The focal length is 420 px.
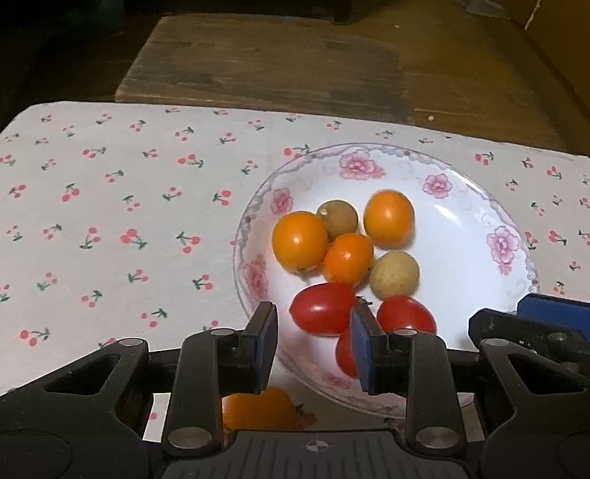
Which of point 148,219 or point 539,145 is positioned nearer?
point 148,219

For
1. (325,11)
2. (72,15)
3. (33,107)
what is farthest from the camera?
(325,11)

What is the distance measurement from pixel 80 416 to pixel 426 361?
73 millimetres

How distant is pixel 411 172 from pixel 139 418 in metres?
0.252

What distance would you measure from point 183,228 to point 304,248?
0.287 feet

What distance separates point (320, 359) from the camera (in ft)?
0.704

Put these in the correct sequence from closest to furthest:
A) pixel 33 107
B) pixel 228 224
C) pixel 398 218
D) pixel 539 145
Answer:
pixel 398 218, pixel 228 224, pixel 33 107, pixel 539 145

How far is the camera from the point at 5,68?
390 millimetres

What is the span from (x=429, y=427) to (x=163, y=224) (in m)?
0.237

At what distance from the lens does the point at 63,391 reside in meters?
0.076

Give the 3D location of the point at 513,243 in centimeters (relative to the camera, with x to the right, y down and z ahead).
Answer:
(14.4, 0.4, 25.2)

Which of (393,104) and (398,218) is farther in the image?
(393,104)

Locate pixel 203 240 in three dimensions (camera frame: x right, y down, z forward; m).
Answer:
(-0.059, 0.001, 0.267)

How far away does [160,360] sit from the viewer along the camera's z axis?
3.88 inches

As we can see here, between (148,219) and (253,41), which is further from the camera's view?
(253,41)

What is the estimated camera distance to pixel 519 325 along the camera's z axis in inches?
5.93

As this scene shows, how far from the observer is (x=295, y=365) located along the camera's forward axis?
195 millimetres

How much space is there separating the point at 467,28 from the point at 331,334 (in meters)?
1.169

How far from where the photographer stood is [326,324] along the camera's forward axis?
216mm

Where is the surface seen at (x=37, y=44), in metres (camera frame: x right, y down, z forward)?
(-0.370, -0.268, 0.464)

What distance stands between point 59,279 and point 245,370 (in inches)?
7.25

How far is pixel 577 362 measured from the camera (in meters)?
0.115

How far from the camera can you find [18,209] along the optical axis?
0.257 meters
